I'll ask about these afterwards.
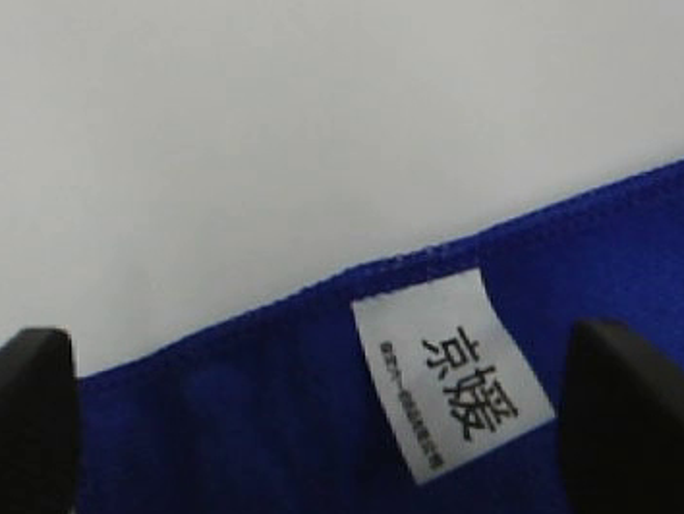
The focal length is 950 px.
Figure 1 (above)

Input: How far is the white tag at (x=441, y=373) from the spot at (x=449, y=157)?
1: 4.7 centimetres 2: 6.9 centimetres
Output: 1
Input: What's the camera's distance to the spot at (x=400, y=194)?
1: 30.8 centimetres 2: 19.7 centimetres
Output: 2
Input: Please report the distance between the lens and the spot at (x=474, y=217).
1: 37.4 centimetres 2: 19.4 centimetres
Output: 2
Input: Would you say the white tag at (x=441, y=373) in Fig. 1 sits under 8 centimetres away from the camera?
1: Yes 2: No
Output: 2
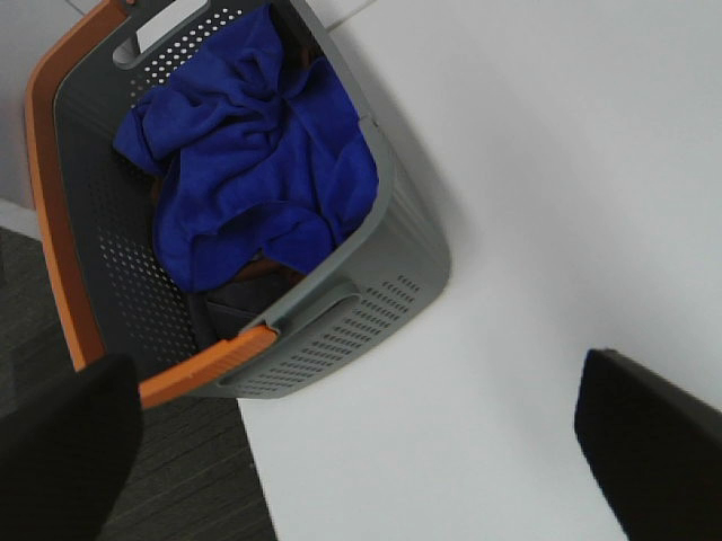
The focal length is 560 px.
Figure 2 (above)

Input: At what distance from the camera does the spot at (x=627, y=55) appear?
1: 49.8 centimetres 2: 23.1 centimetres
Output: 1
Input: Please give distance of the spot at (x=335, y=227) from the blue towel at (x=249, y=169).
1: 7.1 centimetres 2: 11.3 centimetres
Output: 2
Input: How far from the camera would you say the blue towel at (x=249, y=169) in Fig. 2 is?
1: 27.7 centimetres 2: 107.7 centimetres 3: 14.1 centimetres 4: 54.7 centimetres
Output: 4
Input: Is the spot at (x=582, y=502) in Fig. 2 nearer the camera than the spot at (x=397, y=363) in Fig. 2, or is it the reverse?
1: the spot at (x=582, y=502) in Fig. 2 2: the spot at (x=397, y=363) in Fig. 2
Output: 1
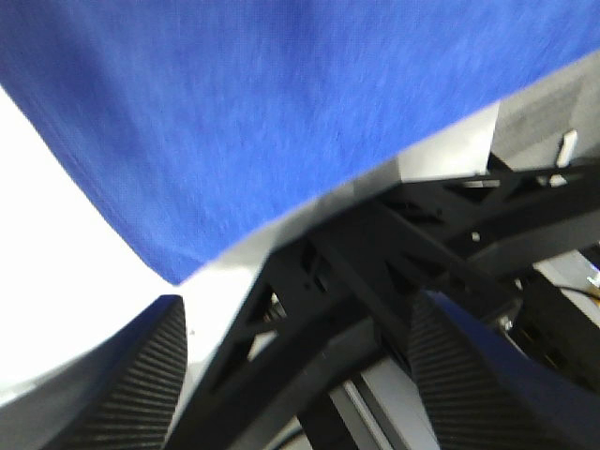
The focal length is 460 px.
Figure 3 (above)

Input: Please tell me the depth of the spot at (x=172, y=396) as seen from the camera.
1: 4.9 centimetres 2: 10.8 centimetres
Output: 2
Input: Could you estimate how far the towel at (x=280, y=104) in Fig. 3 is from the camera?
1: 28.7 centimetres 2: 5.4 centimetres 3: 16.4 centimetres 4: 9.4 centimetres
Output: 3
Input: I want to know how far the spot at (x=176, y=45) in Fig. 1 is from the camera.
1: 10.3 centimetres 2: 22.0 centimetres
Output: 2
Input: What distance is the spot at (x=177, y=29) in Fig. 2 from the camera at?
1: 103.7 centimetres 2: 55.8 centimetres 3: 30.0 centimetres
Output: 2
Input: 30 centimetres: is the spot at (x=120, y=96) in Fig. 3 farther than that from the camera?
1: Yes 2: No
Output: 2
